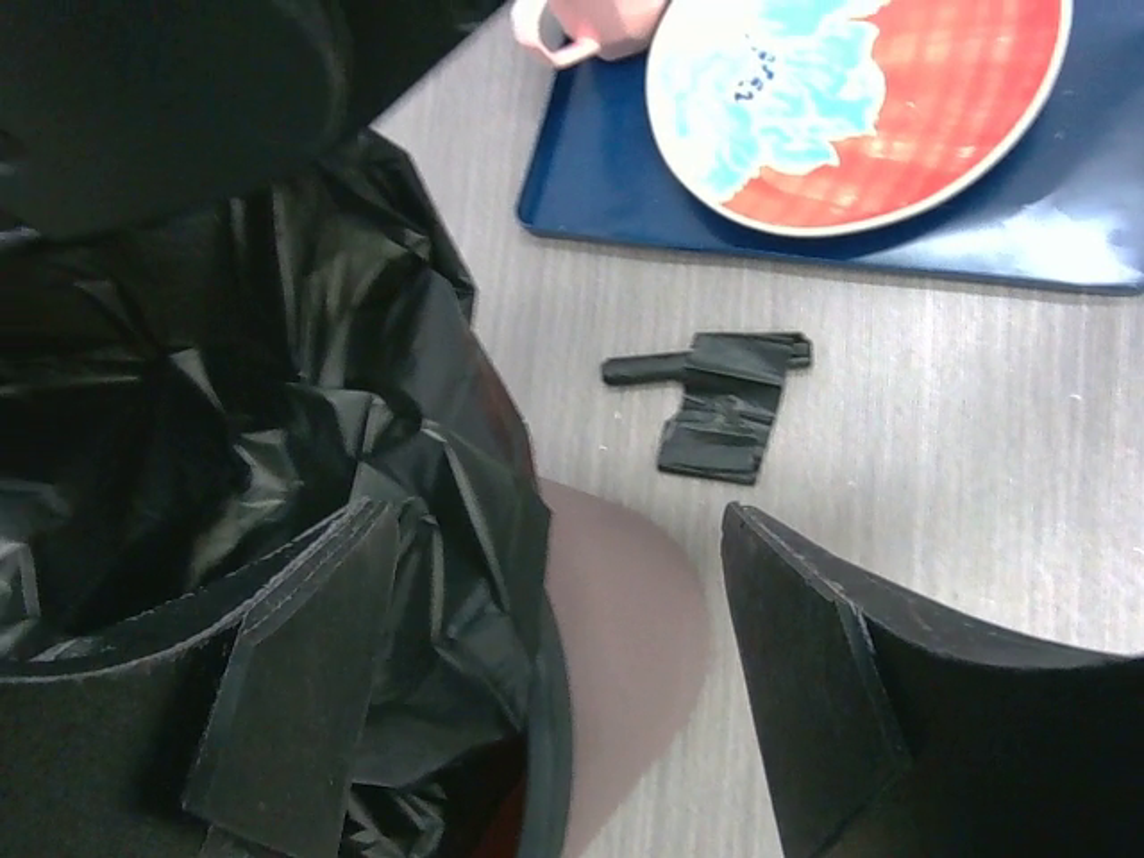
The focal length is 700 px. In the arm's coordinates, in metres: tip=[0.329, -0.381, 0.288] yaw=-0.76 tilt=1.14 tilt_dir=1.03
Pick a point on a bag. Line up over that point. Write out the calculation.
Bag: pixel (360, 358)
Where the gripper would land: (770, 558)
Gap right in the image: about -0.058 m
Gap up in the image: about 0.045 m
Image right, in the arm's axes = (cos(yaw), sin(yaw)) = (cos(-0.76), sin(-0.76)) = (0.725, -0.689)
Image up, in the arm's axes = (-sin(yaw), cos(yaw)) = (0.689, 0.725)
Move = gap right * image right + gap up * image up = -0.058 * (0.725, -0.689) + 0.045 * (0.689, 0.725) = (-0.011, 0.073) m
Goal = tip + move = (0.329, -0.381) + (-0.011, 0.073) = (0.318, -0.308) m
Length of the move = sqrt((-0.011)^2 + 0.073^2) = 0.074 m
Already lined up (within 0.02 m)? 0.074 >= 0.02, so no
